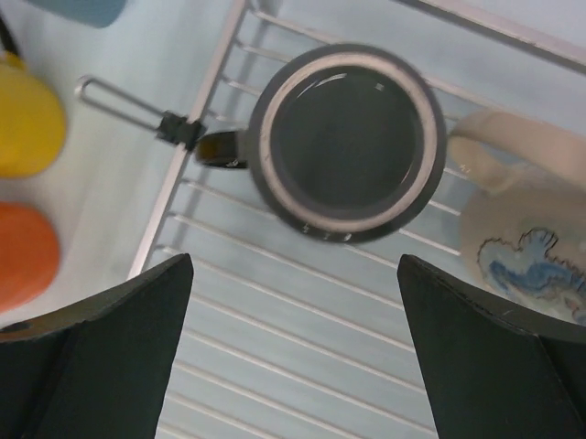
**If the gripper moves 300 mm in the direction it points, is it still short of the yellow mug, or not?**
nope

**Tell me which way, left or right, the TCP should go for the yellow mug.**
left

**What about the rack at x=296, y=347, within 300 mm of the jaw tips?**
yep

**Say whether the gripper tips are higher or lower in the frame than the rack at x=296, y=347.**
higher

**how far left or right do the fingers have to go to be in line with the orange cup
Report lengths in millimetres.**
186 mm left

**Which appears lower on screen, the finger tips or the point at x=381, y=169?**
the finger tips

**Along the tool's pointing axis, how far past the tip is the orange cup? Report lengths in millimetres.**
about 64 mm

